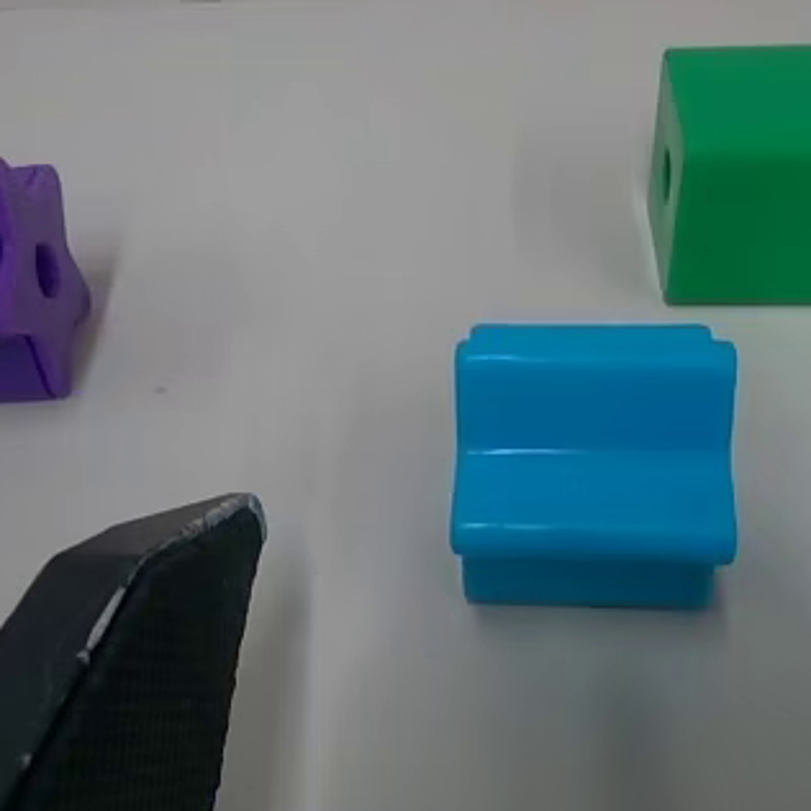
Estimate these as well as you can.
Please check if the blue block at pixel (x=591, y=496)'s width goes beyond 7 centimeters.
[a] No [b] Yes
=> [a] No
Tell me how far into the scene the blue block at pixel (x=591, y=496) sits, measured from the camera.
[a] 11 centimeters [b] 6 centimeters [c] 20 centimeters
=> [a] 11 centimeters
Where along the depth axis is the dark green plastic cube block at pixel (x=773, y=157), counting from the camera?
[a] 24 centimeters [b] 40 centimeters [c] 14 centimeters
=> [c] 14 centimeters
